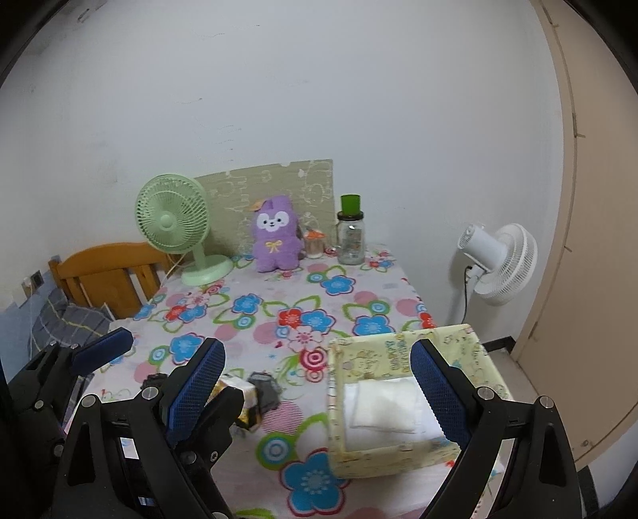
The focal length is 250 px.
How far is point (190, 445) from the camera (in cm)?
6.5
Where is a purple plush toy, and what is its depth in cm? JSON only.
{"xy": [278, 247], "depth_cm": 64.6}
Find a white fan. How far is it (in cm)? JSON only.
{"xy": [503, 258], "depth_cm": 59.6}
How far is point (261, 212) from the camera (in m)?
0.673
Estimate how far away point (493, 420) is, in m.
0.051
